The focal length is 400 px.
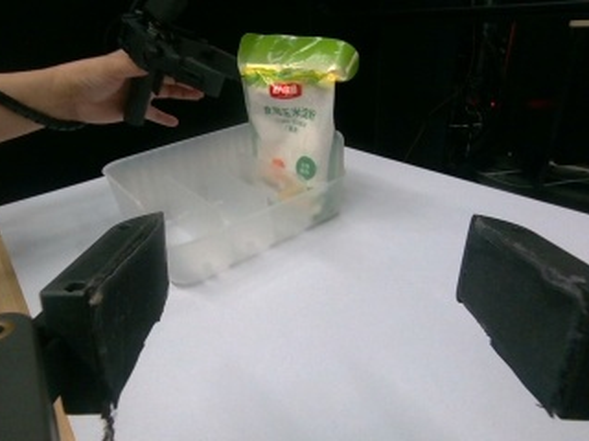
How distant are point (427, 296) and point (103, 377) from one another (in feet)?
1.026

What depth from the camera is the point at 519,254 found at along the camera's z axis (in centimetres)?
8.2

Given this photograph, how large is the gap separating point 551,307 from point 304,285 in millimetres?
296

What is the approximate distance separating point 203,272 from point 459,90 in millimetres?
1768

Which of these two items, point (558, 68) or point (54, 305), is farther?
point (558, 68)

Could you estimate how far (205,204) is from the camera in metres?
0.397

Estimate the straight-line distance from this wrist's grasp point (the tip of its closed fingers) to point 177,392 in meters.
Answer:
0.210

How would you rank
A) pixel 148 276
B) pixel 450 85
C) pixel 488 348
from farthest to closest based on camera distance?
pixel 450 85
pixel 488 348
pixel 148 276

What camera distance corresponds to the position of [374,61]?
5.240 feet

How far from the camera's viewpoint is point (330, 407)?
25.6 cm

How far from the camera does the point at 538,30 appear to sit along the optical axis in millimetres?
1869

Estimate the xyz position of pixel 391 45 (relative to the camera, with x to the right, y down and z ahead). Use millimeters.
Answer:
(375, -686, 1575)

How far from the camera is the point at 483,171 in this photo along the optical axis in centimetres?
213.0

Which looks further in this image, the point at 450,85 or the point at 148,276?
the point at 450,85

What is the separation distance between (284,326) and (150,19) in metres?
0.333

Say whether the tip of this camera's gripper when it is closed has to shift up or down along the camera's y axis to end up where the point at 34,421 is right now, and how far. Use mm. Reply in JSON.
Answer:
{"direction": "down", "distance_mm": 17}

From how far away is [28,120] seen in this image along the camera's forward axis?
15.28 inches

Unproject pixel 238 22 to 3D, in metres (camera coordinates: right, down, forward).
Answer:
(-0.202, -0.710, 1.420)

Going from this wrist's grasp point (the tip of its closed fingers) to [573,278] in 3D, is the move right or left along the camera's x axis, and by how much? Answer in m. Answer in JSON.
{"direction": "right", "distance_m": 0.045}

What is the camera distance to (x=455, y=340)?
0.982 feet

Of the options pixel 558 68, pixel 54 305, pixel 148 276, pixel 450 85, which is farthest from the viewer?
pixel 558 68

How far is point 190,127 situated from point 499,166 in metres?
1.629

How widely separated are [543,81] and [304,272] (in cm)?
203.7

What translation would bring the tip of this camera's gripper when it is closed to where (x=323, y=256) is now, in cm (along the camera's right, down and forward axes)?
(2.5, 2.9, 29.0)

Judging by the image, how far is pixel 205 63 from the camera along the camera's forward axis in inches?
18.01

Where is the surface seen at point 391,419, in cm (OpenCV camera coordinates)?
(5.9, 12.2, 24.7)

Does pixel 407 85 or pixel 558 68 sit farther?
pixel 558 68
